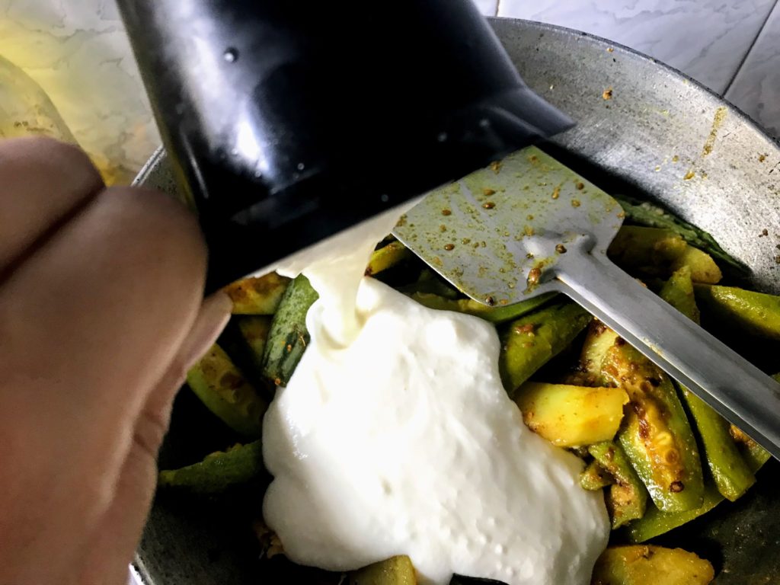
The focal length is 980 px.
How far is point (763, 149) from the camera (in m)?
0.313
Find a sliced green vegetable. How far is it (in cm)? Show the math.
Position in the image: (703, 414)
Opposite edges: (675, 273), (733, 498)
Size in pixels = sqrt((733 - 675)**2 + (498 - 273)**2) = 232 px
Physical size ~ 7.0 cm
Distance = focal length * physical size / size in pixels = 980 * 7.0 / 232 = 29.6 cm
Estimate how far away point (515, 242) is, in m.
0.324
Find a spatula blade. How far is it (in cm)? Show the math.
Position in the image: (509, 226)
Opposite edges: (407, 247), (616, 202)
Size in pixels = sqrt((616 - 407)**2 + (247 - 202)**2) = 214 px
Physical size ~ 7.1 cm
Distance = focal length * physical size / size in pixels = 980 * 7.1 / 214 = 32.5 cm
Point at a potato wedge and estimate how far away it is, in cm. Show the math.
Position in the image: (572, 412)
Opposite edges: (517, 404), (622, 417)
Size in pixels = sqrt((622 - 517)**2 + (417 - 404)**2) = 106 px
Physical size ~ 3.3 cm
Distance = focal length * physical size / size in pixels = 980 * 3.3 / 106 = 30.5 cm
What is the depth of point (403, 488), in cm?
29.2
